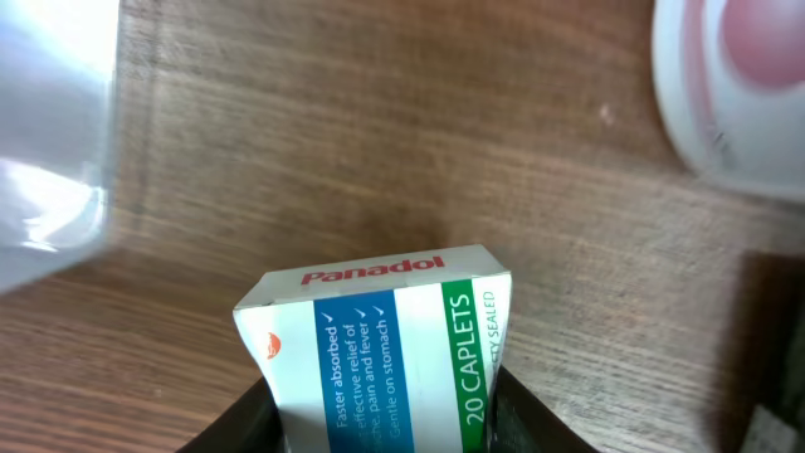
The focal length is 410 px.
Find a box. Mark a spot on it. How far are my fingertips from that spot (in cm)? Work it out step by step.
Where the fingertips would meet: pixel (397, 374), depth ≈ 9.5 cm
Box: pixel (372, 334), depth ≈ 7.2 cm
Ahead = object depth - fingertip depth = 7.2 - 9.5 = -2.3 cm
Right of the fingertips ≈ -0.4 cm
Down from the fingertips ≈ -1.6 cm
Distance = sqrt(ahead^2 + right^2 + down^2) = sqrt((-2.3)^2 + (-0.4)^2 + (-1.6)^2) = 2.8 cm
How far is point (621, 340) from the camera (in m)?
0.109
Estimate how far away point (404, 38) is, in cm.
9.9
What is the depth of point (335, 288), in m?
0.075
